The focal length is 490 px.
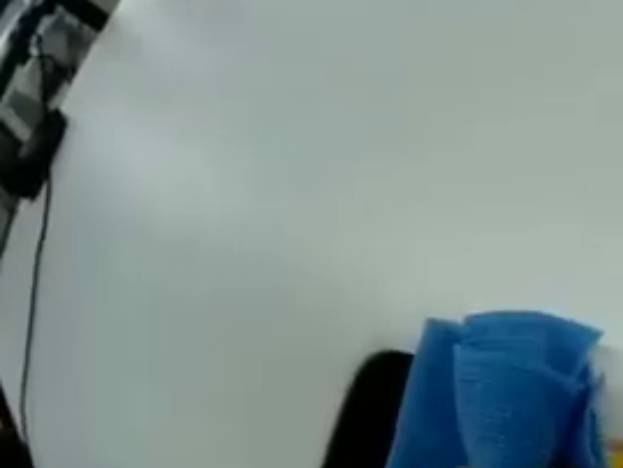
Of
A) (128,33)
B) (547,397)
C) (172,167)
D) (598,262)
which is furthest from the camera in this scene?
(128,33)

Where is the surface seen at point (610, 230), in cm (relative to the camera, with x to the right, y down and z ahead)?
(8.7, -0.2, 12.4)

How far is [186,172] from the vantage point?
0.277 meters

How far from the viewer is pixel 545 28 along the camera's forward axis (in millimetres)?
161

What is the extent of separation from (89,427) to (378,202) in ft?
0.798

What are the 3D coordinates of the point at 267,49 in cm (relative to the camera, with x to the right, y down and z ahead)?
(-3.1, -10.5, 27.1)

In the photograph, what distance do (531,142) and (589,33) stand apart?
52mm

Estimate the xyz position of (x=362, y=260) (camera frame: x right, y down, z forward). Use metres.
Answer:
(0.019, 0.010, 0.178)

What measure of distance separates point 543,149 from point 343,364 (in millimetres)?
102

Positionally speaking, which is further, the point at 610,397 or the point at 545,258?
the point at 545,258

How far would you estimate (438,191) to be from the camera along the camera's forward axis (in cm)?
16.7

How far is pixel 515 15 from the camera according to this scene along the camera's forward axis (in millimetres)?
173

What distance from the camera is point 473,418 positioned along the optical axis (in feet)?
0.323

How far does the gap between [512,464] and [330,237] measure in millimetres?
117

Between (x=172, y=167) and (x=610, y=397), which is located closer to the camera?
(x=610, y=397)

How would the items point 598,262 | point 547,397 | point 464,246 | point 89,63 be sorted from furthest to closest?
point 89,63 → point 464,246 → point 598,262 → point 547,397

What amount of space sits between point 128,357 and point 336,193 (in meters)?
0.160

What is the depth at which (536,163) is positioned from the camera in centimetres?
14.7

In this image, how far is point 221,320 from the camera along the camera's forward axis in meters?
0.218

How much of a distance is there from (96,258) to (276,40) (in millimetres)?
190

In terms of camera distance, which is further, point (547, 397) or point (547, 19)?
point (547, 19)

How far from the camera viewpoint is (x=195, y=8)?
37.1 cm

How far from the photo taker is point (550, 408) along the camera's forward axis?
0.093 m
